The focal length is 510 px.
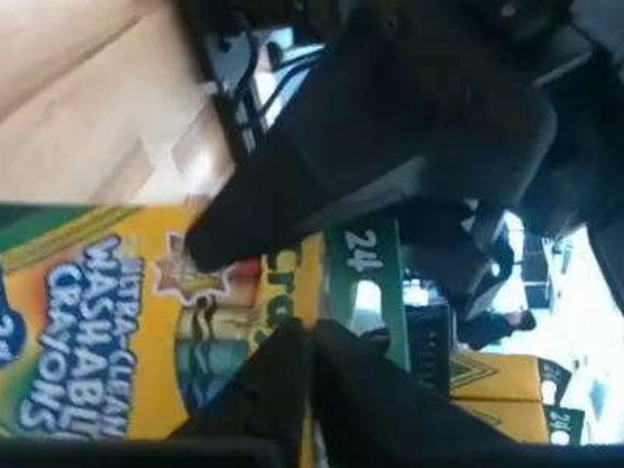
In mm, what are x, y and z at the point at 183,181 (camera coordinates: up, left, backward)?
(44, 109, -418)

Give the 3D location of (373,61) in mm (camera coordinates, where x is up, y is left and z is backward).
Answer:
(41, -14, -124)

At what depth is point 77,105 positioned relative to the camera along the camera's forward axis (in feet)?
0.98

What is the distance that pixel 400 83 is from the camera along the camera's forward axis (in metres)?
0.12

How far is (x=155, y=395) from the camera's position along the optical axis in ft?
0.36

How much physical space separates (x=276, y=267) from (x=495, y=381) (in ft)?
0.67

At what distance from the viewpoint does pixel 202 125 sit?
0.46 metres

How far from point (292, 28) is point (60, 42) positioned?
0.691ft

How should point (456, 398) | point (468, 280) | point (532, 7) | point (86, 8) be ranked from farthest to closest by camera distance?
point (86, 8) → point (456, 398) → point (468, 280) → point (532, 7)

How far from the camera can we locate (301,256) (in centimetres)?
12.1

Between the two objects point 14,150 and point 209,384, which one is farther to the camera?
point 14,150

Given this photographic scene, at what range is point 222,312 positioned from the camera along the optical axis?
117 millimetres

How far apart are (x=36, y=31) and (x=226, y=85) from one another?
20.1 centimetres

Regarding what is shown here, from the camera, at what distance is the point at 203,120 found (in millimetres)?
460

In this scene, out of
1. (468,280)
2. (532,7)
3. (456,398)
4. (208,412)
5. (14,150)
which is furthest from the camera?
(456,398)

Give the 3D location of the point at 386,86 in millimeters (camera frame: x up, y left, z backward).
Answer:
(34, -17, -122)

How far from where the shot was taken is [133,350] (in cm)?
11.4

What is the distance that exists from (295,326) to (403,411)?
3.6 cm

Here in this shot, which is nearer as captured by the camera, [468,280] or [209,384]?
[209,384]

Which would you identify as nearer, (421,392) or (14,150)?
(421,392)

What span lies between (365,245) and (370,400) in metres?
0.08

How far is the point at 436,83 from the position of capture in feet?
0.37

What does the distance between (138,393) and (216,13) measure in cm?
39.8
